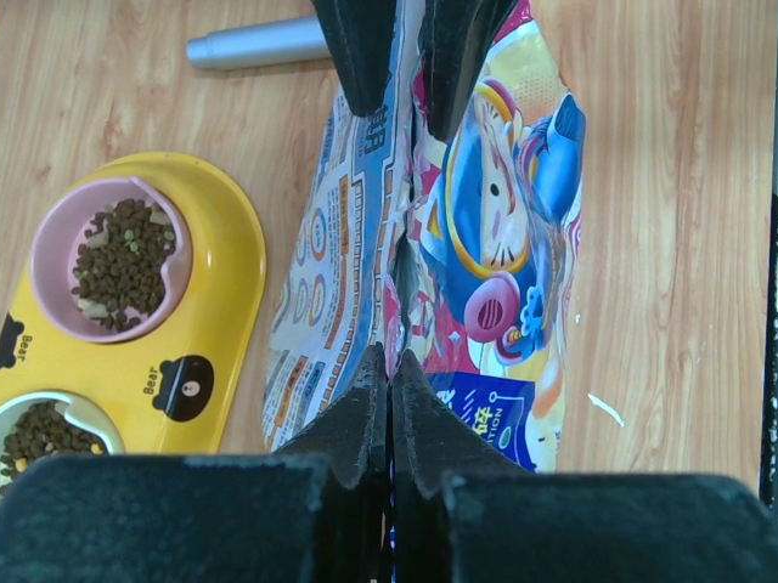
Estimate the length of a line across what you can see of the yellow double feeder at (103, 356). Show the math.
Real span ≈ 18.8 cm
Edges: (5, 323), (231, 400)
Apparent span = √((231 - 5)² + (400 - 323)²) = 239 px
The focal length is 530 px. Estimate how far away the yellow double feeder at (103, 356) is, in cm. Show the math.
Depth = focal length · real span / apparent span = 530 · 18.8 / 239 = 41.7 cm
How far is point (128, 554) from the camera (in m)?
0.031
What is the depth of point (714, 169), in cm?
40.8
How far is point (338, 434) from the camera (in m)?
0.086
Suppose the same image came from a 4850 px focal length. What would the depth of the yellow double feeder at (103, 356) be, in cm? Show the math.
Depth = focal length · real span / apparent span = 4850 · 18.8 / 239 = 381.5 cm
